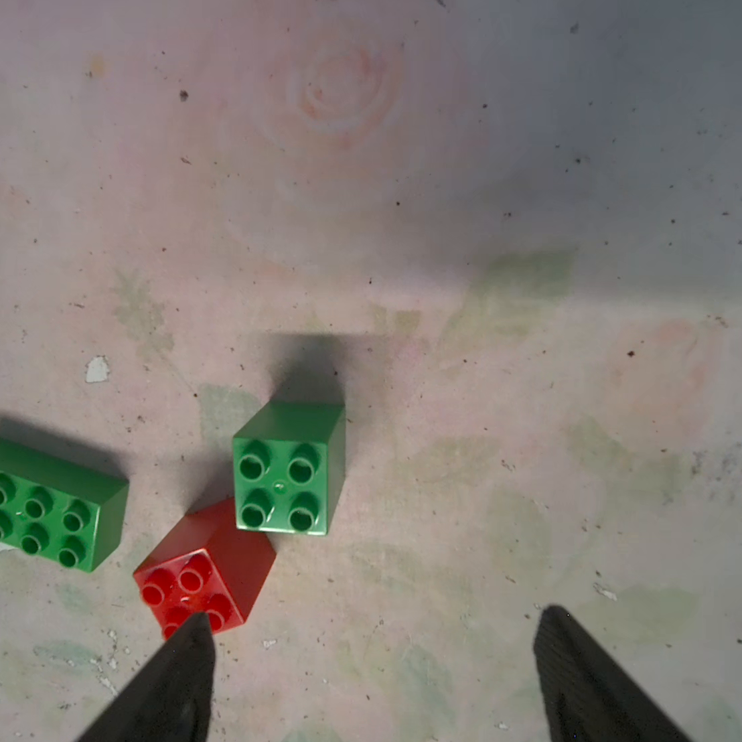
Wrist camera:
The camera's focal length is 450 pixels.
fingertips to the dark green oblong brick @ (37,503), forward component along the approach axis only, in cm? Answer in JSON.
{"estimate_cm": 8.0}
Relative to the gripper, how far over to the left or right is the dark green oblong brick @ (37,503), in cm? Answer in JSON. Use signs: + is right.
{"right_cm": -13.8}
